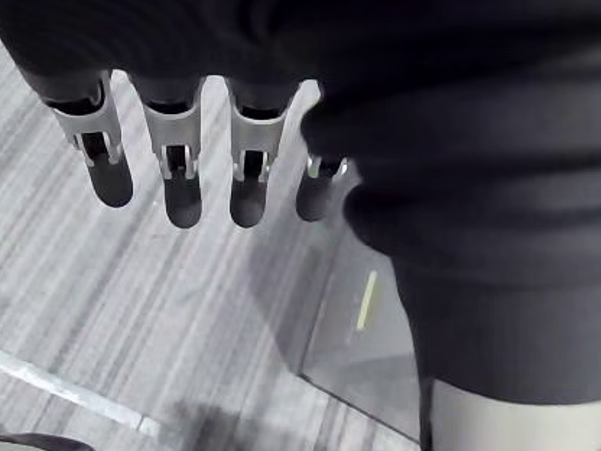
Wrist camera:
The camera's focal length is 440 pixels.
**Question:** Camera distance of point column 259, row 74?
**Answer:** 8.3 centimetres

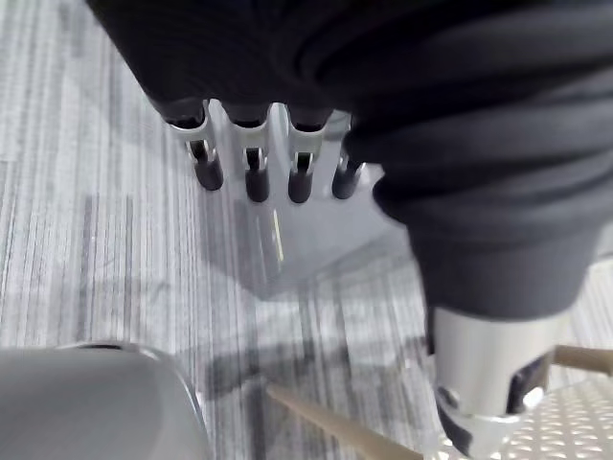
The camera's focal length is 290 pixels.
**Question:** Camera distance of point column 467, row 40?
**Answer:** 3.7 centimetres

